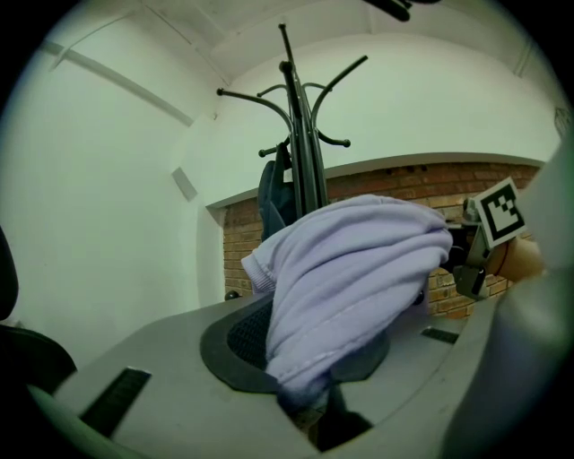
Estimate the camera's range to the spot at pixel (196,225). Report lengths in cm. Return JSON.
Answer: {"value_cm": 74.9}
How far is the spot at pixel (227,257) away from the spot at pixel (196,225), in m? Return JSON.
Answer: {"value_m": 0.292}
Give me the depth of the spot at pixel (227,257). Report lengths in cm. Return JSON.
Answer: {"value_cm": 86.5}
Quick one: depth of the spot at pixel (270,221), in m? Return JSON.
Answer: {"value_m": 0.210}
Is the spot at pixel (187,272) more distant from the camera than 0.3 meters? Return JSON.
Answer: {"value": true}
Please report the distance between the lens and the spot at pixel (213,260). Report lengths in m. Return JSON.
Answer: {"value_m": 0.818}
